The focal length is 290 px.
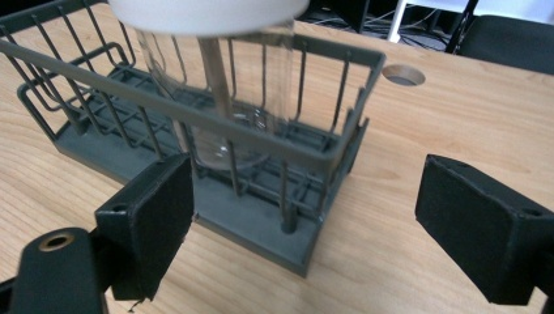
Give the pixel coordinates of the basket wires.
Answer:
(275, 140)

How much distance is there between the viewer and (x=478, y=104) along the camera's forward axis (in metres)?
0.299

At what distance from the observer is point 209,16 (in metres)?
0.093

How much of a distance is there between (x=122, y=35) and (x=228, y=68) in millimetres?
373

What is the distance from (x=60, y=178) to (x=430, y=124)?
328 millimetres

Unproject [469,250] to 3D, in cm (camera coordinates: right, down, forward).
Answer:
(5.0, 2.4, 7.3)

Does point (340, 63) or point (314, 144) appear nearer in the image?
point (314, 144)

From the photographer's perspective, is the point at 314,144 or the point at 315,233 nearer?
the point at 315,233

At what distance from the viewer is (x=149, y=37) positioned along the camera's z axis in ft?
0.346

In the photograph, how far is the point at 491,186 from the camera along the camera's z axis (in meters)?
0.071

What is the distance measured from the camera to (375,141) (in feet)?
0.841

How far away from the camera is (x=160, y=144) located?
216 mm

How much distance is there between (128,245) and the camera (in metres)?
0.063

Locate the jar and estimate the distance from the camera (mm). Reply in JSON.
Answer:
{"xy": [218, 98], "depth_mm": 120}

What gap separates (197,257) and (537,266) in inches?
6.48

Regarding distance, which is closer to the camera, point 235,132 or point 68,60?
point 235,132

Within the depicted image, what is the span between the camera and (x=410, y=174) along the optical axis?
0.230 metres

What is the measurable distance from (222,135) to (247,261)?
9.6 cm

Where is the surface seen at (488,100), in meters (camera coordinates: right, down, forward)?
(0.228, -0.061, 0.304)
